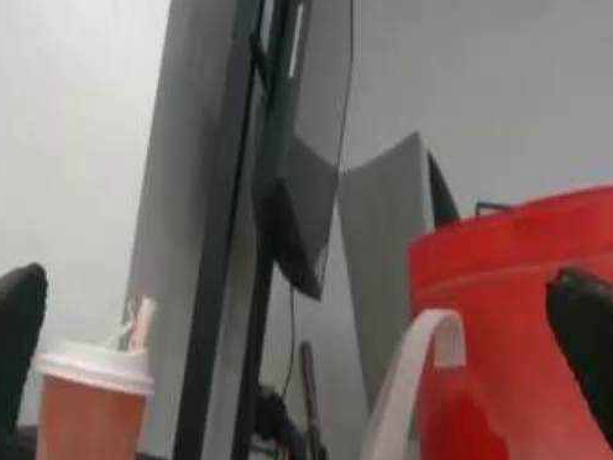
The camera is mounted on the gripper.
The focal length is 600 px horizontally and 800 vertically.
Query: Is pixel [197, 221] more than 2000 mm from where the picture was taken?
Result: No.
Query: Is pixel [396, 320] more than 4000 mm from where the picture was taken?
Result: No.
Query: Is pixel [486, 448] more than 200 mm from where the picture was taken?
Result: Yes.
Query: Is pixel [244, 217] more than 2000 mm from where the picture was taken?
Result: No.
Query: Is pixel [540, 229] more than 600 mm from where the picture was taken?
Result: No.
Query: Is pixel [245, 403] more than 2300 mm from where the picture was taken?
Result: No.
